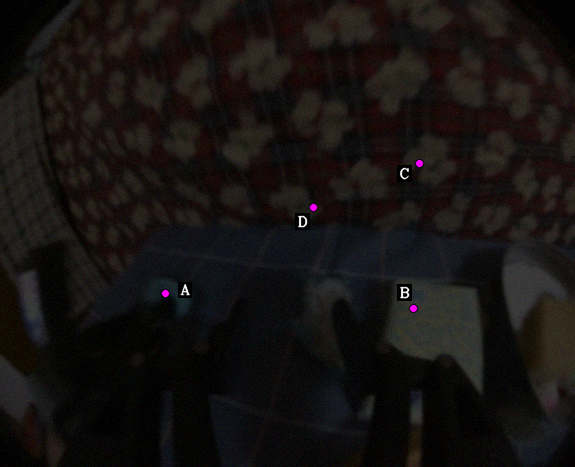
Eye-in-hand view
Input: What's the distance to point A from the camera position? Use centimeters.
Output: 19.9 cm
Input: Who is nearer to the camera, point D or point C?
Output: point C
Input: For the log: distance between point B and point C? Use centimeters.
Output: 18.6 cm
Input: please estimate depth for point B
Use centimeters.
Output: 15.9 cm
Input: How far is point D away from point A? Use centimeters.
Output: 23.2 cm
